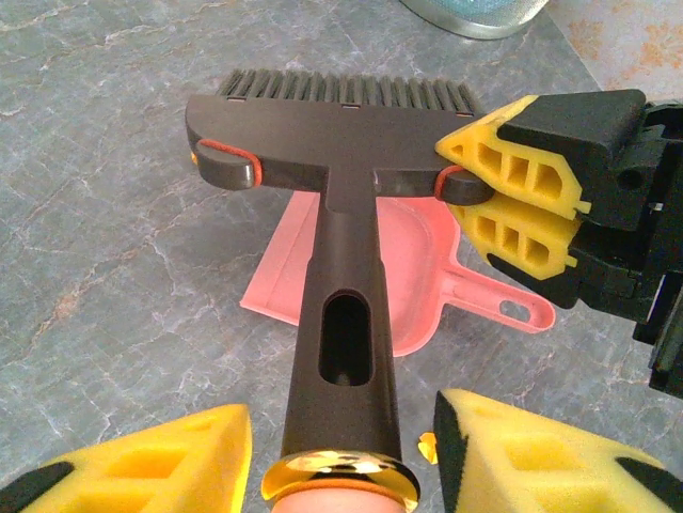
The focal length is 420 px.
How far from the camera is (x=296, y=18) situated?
0.381 metres

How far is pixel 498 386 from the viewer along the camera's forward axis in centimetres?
31.4

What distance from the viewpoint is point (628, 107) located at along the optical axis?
0.129m

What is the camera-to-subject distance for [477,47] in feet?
1.433

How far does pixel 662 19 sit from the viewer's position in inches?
17.95

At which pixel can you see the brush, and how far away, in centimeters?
(332, 119), 18.4 centimeters

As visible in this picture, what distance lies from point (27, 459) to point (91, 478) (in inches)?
8.70

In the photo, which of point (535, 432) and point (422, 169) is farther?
point (422, 169)

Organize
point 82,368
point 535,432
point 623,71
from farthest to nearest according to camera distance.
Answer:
point 623,71 → point 82,368 → point 535,432

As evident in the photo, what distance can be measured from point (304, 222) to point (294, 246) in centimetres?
2.1

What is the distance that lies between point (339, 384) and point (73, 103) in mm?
313

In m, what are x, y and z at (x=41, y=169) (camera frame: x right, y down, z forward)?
(-0.195, -0.058, 0.275)

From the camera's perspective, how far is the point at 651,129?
128 mm

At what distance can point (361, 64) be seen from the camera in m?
0.384

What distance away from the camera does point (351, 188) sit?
143mm

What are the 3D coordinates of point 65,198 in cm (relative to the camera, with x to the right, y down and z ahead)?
(-17.8, -3.9, 27.3)

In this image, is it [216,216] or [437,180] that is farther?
[216,216]

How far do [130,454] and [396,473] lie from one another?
1.76 inches
